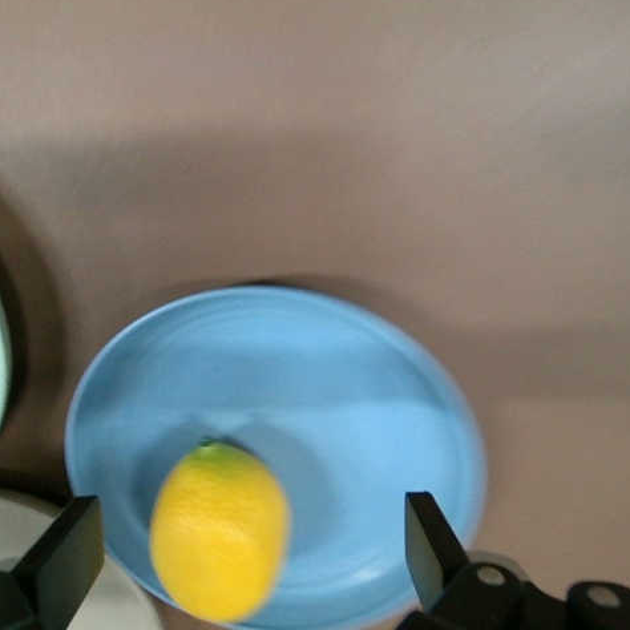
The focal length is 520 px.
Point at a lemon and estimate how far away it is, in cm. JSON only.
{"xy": [219, 532], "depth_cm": 22.2}
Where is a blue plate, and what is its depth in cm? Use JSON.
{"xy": [366, 404], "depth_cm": 24.8}
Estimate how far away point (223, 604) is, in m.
0.23
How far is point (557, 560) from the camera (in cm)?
27.2
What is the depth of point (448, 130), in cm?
21.2
